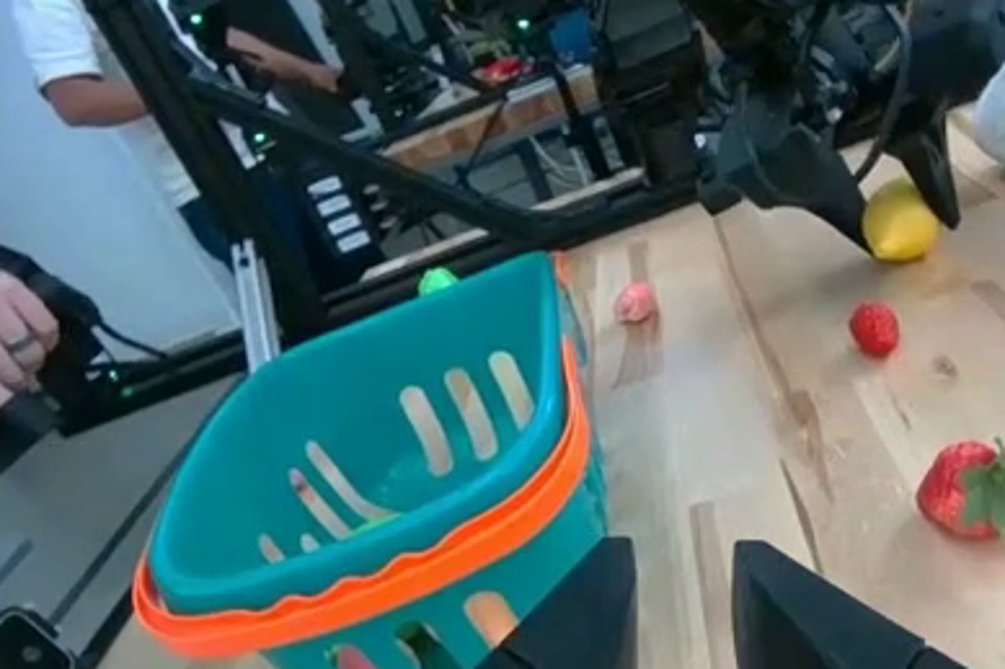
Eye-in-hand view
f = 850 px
Operator: What distance is the yellow lemon from the camera at? (Unit: millimeters) Leave out the unit.
Robot: 466
Operator: I'm curious how wide the yellow lemon is. (Unit: millimeters) Leave out the unit.
Robot: 37
Operator: how far is it the yellow lemon at <900, 223> to the red strawberry at <871, 326>
(Unit: millimeters) Leave out the unit.
Robot: 91
Operator: Let me know the depth of the red strawberry at <871, 326>. (Unit: millimeters) Leave out the unit.
Robot: 410
